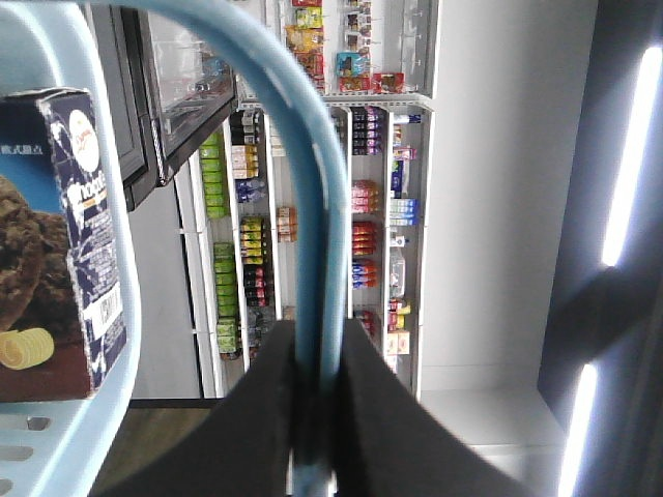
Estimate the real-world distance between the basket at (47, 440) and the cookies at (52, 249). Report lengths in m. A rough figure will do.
0.09m
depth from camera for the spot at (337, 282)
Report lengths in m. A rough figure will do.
0.10m
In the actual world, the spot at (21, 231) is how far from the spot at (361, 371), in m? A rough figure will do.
0.15m
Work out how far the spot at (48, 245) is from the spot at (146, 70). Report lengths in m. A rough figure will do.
0.65m
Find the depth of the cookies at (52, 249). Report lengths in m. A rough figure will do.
0.18m
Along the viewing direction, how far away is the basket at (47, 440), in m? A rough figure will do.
0.22m
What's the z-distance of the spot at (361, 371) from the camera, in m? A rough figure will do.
0.09m
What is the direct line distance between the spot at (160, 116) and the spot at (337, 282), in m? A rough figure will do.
0.81m
